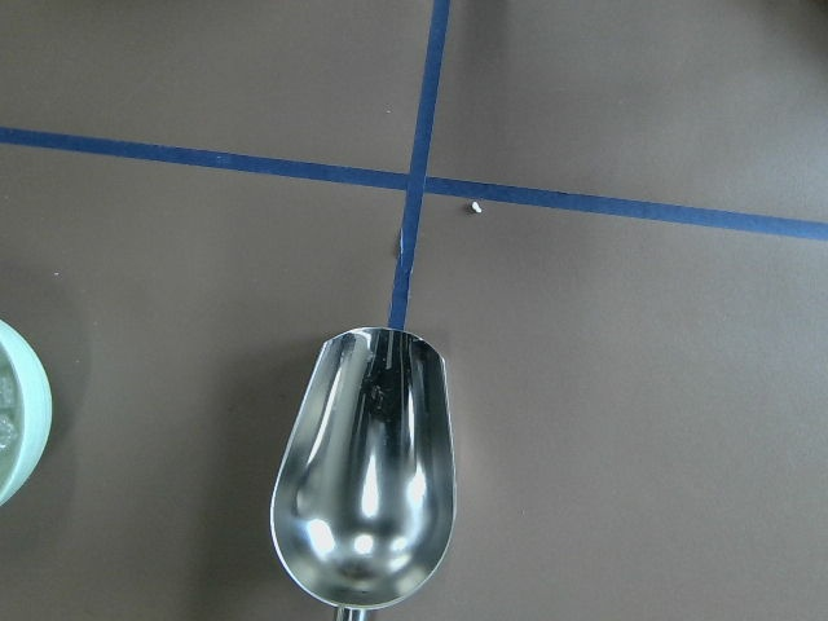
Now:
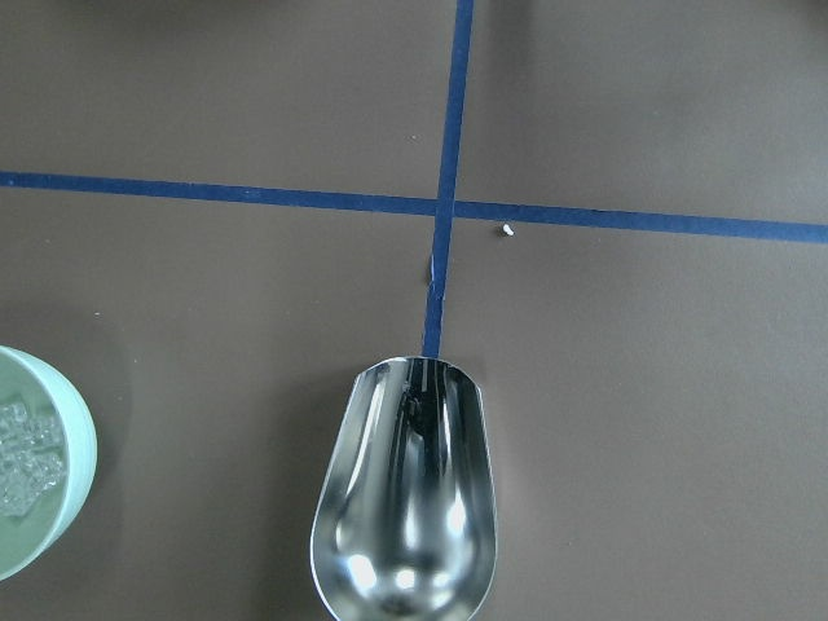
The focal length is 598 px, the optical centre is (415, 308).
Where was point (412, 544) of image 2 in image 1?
[371, 511]
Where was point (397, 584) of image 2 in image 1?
[355, 549]
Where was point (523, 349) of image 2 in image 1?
[486, 324]
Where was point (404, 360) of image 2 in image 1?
[370, 330]
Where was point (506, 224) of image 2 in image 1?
[475, 202]
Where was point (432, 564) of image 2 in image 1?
[391, 530]
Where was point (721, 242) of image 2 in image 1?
[676, 229]
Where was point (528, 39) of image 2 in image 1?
[503, 23]
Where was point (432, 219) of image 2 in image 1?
[403, 193]
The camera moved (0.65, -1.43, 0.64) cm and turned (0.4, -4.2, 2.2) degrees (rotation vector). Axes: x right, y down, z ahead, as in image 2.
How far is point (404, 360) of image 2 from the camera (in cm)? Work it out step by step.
Same point in image 1: (370, 330)
Lens distortion: small
With the camera's turn undone = (370, 330) rotated by (-0.4, 4.2, -2.2) degrees = (415, 335)
Parallax in y = 335 − 360 = -25 px
Pixels from centre = 335 − 308 = 27 px
Depth = (focal length × move down − pixels from centre × move ahead) ÷ parallax = (598 × (-1.43) − 27 × 0.64) ÷ (-25) = (-855.14 − 17.28) ÷ (-25) = -872.42 ÷ (-25) = 34.9 cm
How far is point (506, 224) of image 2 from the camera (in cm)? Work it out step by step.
Same point in image 1: (475, 202)
Lens distortion: small
With the camera's turn undone = (475, 202) rotated by (-0.4, 4.2, -2.2) degrees = (515, 202)
Parallax in y = 202 − 224 = -22 px
Pixels from centre = 202 − 308 = -106 px
Depth = (focal length × move down − pixels from centre × move ahead) ÷ parallax = (598 × (-1.43) − (-106) × 0.64) ÷ (-22) = (-855.14 − (-67.84)) ÷ (-22) = -787.3 ÷ (-22) = 35.8 cm
